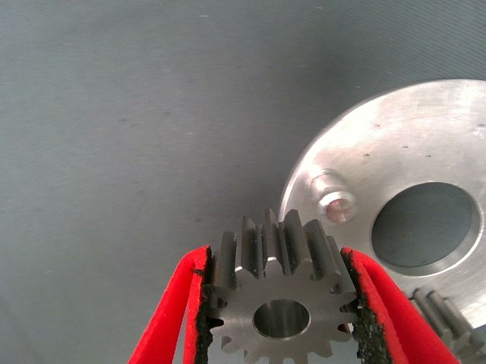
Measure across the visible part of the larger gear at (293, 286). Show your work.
True span ≈ 3.6 cm
Edge pixels: (213, 286), (354, 286)
Span in the image = 354 − 213 = 141 px
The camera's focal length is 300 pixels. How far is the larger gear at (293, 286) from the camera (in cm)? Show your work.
Distance from the camera = focal length × true span ÷ span in the image = 300 × 3.6 ÷ 141 = 7.7 cm
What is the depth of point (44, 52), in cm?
13.5
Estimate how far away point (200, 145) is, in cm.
14.8
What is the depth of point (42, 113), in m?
0.144
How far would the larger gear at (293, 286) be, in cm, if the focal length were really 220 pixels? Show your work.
Distance from the camera = focal length × true span ÷ span in the image = 220 × 3.6 ÷ 141 = 5.6 cm
